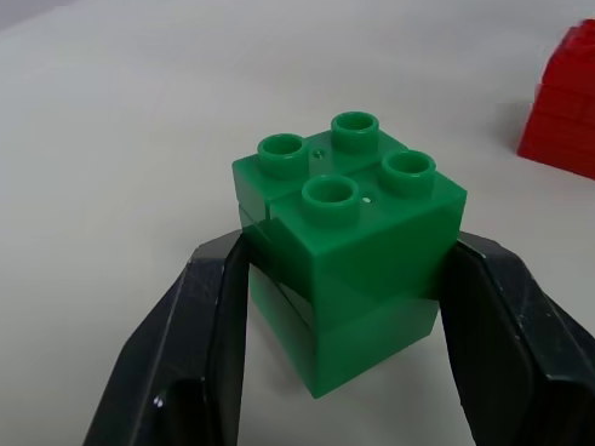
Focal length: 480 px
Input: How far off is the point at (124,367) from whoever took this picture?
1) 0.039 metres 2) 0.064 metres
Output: 2
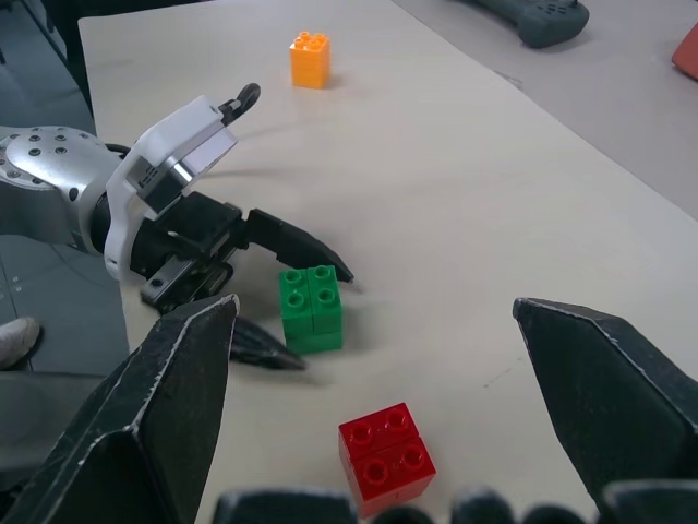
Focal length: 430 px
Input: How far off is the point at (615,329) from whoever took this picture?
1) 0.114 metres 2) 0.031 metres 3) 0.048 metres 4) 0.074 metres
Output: 4
